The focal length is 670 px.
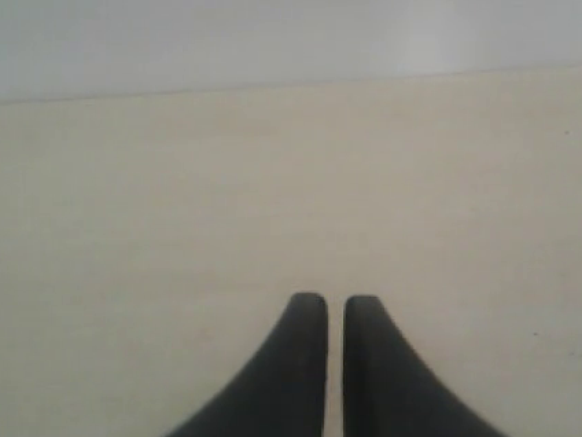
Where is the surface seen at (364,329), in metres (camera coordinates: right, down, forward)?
(0.011, 0.016, 0.101)

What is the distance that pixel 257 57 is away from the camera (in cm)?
62.9

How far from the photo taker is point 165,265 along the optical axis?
453 millimetres

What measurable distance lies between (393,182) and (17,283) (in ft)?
0.88

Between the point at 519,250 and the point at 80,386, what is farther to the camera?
the point at 519,250

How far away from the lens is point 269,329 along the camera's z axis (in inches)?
15.55

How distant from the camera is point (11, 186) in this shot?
0.55 meters

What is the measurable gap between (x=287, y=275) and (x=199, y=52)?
0.923 ft

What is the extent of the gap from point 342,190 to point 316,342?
0.42m

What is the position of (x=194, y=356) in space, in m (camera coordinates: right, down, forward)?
(-0.053, 0.076, 0.384)

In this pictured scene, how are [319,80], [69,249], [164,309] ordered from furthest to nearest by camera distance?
1. [319,80]
2. [69,249]
3. [164,309]

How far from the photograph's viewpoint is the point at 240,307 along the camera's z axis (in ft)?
1.35

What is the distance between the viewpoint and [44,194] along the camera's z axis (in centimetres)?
53.8

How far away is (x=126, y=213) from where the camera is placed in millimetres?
507

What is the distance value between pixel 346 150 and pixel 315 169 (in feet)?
0.13

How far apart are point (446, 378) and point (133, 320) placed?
0.607 feet

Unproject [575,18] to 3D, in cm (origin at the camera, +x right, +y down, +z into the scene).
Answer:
(27.1, -19.0, 62.1)

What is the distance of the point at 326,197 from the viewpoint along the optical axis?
505 millimetres

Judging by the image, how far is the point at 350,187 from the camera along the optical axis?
1.682ft

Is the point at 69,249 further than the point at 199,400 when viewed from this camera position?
Yes

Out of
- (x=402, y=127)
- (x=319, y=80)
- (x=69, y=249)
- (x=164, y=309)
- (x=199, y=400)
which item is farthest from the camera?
(x=319, y=80)

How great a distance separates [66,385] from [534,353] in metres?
0.25

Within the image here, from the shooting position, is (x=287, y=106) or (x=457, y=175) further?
(x=287, y=106)
